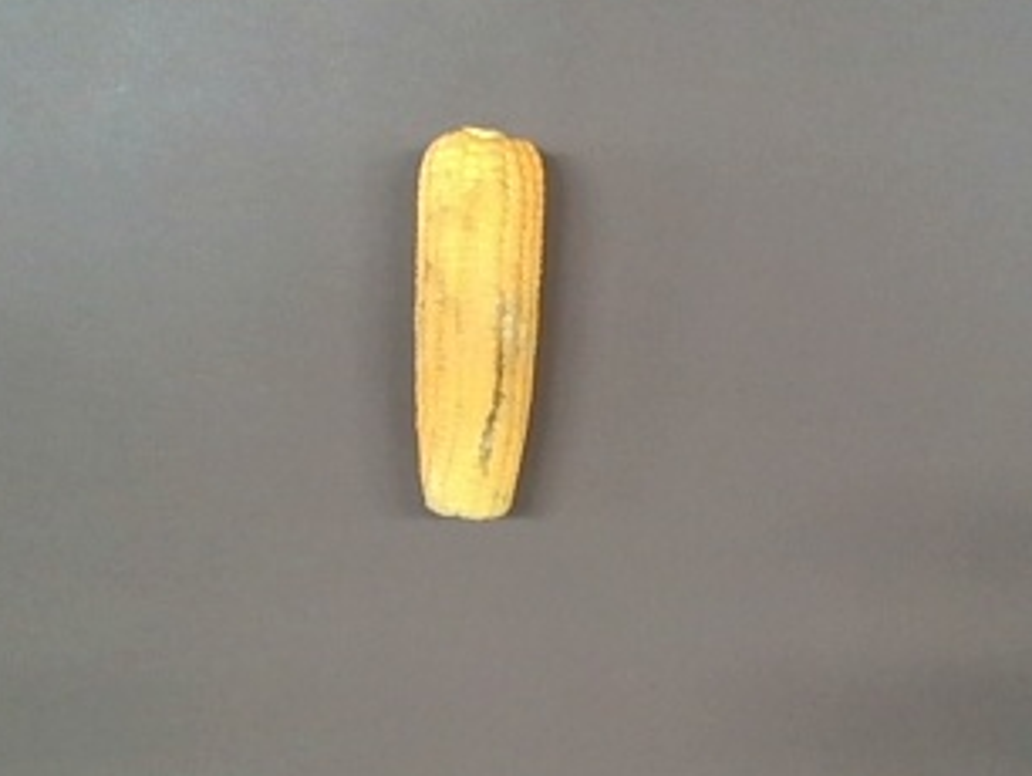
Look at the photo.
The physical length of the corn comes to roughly 6 inches.
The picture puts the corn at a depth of 20 inches.
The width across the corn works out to 2 inches.
